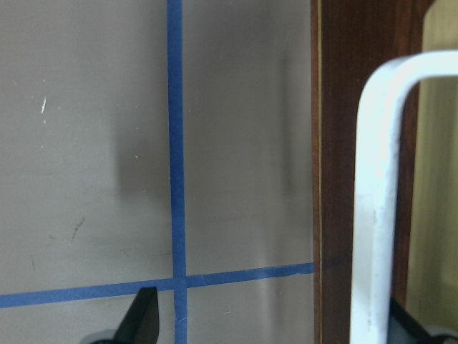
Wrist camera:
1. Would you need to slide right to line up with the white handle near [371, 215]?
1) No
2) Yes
2)
